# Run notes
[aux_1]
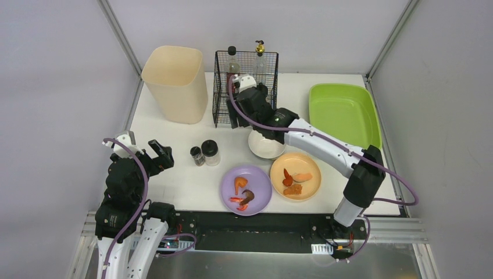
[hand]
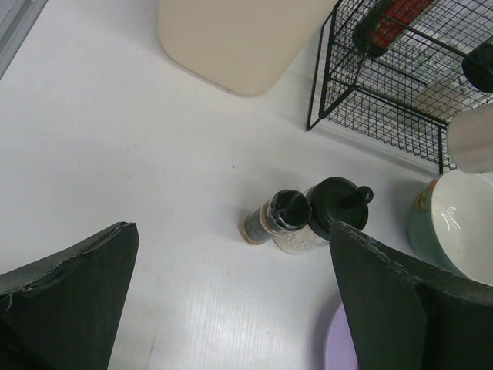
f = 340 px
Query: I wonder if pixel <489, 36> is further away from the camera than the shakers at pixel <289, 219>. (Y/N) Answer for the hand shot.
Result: Y
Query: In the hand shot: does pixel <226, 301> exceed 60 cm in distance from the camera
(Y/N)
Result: N
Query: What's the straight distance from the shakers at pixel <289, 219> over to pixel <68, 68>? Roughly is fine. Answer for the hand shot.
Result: about 33 cm
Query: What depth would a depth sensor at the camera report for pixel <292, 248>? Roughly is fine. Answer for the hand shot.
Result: about 40 cm
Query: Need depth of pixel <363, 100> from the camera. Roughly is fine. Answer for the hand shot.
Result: about 54 cm
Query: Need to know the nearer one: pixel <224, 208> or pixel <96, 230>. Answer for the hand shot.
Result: pixel <96, 230>
